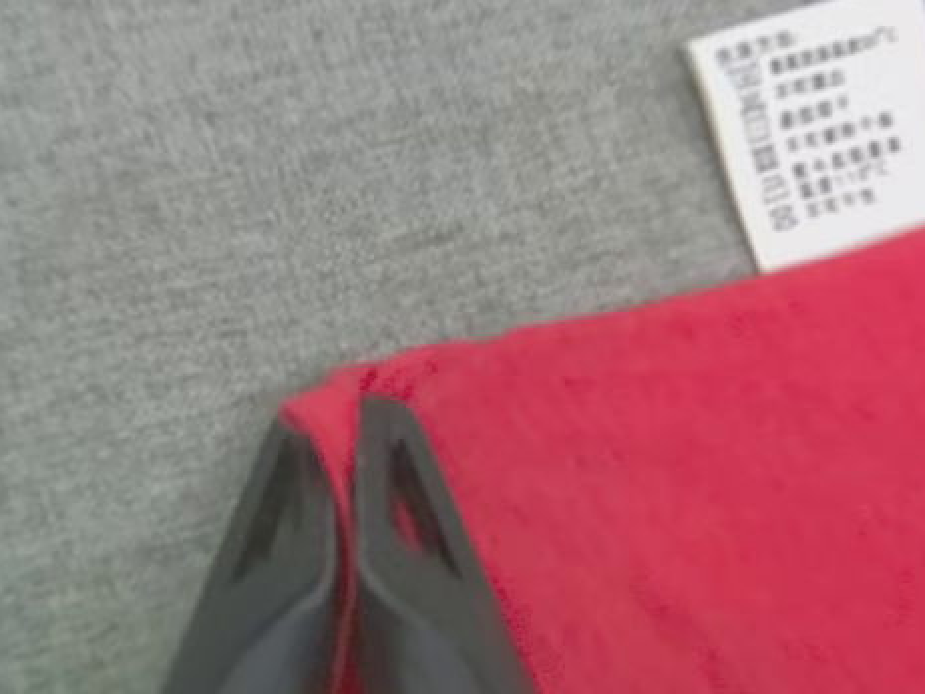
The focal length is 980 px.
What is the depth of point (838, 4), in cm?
11.0
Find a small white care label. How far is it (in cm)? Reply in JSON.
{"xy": [820, 76], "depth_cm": 10.7}
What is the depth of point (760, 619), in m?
0.096
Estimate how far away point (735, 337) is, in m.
0.102
